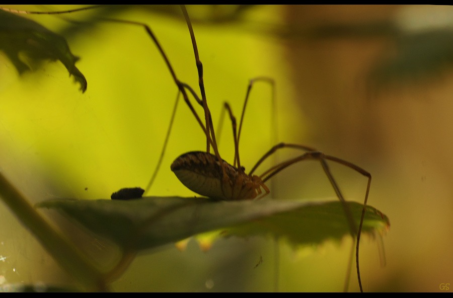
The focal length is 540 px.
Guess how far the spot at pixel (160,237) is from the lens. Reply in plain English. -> The camera is separated from the spot at pixel (160,237) by 3.7 cm.
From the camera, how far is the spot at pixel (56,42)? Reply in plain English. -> From where the picture was taken, the spot at pixel (56,42) is about 4.7 cm away.
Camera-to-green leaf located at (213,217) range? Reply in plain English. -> The estimated depth of the green leaf located at (213,217) from the camera is 3.9 cm.
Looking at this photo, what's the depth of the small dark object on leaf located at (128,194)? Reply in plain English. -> The small dark object on leaf located at (128,194) appears at a camera distance of 4.8 cm.
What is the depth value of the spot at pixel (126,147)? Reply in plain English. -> Seen from the camera, the spot at pixel (126,147) lies at a depth of 6.6 cm.
